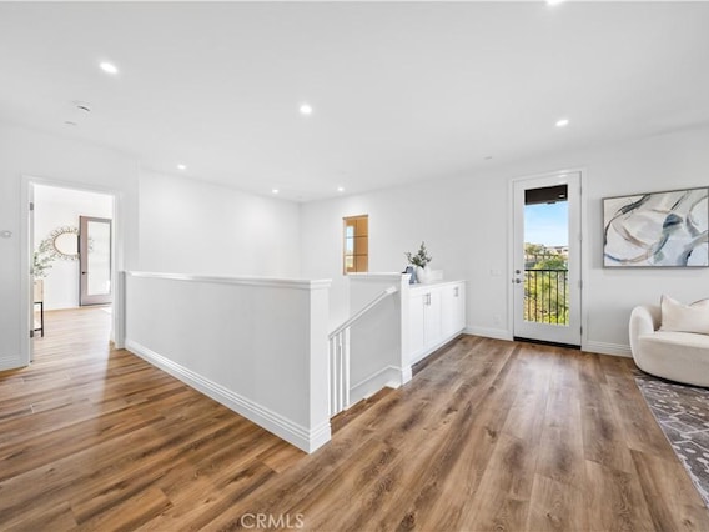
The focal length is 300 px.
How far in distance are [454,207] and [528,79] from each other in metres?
2.70

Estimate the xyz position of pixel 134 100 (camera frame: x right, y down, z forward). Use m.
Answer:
(-2.05, -1.54, 2.76)

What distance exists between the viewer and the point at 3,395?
2.61 metres

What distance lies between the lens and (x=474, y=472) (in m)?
1.67

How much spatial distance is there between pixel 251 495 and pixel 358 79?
293 cm

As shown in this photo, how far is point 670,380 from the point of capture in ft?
9.40

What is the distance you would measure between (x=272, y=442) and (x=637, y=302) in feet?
14.5

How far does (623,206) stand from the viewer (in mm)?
3698

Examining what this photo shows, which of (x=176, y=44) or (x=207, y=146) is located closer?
(x=176, y=44)

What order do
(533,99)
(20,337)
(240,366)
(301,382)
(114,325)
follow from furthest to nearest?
(114,325)
(20,337)
(533,99)
(240,366)
(301,382)

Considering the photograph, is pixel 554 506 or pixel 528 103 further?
pixel 528 103

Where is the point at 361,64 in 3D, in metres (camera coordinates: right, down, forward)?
(0.05, -1.55, 2.30)

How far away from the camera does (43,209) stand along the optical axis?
22.8ft

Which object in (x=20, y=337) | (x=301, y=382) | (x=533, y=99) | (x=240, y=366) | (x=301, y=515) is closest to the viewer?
(x=301, y=515)

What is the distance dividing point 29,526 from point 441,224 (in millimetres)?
5285

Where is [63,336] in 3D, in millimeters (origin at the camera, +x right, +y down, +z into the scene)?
(-4536, 1097, 4595)

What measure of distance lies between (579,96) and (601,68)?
417mm

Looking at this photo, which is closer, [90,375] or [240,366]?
[240,366]

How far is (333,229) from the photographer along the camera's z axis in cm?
688

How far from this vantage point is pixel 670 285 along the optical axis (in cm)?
352

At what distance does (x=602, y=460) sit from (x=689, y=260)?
10.00 feet

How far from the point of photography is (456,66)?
7.61 ft

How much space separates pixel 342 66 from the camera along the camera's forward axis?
2.32 m
